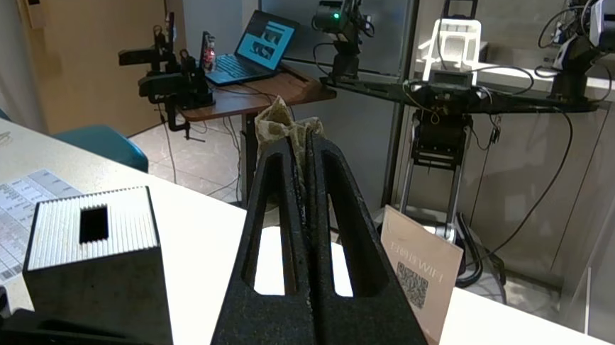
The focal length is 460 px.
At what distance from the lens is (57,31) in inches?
89.50

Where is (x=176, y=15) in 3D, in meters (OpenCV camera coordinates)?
(-0.887, -1.054, 2.962)

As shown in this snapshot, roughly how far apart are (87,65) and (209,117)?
1.573 metres

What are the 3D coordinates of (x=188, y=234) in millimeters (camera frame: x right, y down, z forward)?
(-197, 101, 725)

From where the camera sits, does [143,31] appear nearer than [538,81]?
No

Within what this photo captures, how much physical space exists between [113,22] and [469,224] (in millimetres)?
2198

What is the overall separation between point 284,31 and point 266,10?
1.033ft

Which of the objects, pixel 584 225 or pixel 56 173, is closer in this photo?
pixel 56 173

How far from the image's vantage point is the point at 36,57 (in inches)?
86.94

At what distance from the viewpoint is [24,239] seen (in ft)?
2.276

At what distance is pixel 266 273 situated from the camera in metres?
0.635

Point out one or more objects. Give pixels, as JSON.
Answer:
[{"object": "brownish tea bag", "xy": [282, 118]}]

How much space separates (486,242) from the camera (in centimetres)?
170.8

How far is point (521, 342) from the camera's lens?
568 mm

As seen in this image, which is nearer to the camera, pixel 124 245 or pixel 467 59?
pixel 124 245

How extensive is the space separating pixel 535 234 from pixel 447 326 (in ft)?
3.955

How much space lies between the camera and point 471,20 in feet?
4.515

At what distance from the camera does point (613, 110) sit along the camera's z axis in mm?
1372
